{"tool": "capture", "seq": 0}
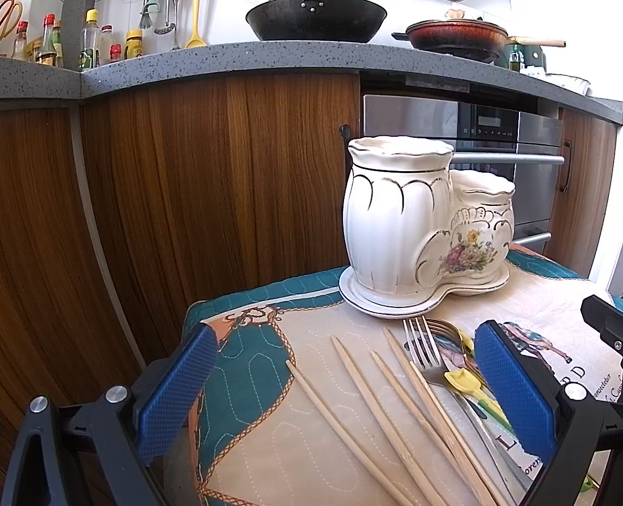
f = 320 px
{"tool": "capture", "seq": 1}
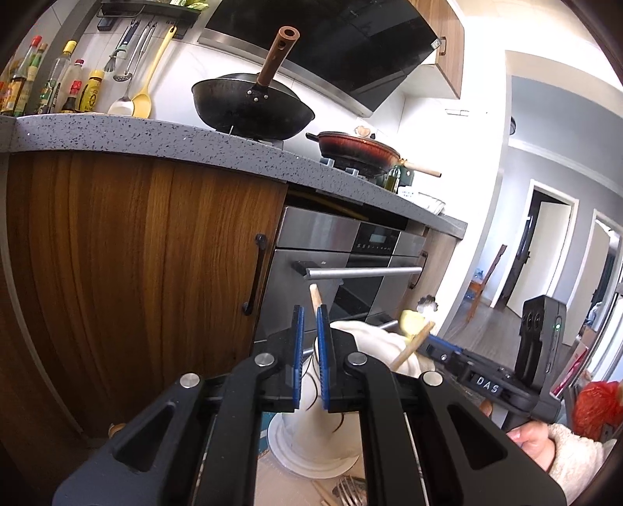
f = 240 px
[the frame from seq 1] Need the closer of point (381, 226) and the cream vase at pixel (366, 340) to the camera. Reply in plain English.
Checking point (381, 226) against the cream vase at pixel (366, 340), the one with less depth is the cream vase at pixel (366, 340).
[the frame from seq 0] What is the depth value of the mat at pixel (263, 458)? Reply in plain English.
Measured from the camera, the mat at pixel (263, 458) is 16.1 centimetres away.
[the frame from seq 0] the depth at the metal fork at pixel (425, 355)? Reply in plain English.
From where the picture was taken, the metal fork at pixel (425, 355) is about 23.3 centimetres away.
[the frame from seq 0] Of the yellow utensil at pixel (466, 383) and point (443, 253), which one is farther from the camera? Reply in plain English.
For point (443, 253) versus the yellow utensil at pixel (466, 383), the deeper object is point (443, 253).
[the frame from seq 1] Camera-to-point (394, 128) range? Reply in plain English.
The z-distance from the camera to point (394, 128) is 127.9 centimetres.
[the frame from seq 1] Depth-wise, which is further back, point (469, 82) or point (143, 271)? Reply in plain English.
Comparing point (469, 82) with point (143, 271), the object at greater depth is point (469, 82).
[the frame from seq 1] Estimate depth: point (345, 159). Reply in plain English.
Judging by eye, point (345, 159) is 77.6 centimetres from the camera.
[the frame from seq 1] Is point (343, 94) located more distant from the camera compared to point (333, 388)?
Yep.
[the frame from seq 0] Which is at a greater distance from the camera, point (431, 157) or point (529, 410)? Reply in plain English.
Given point (431, 157) and point (529, 410), the farther one from the lens is point (431, 157).
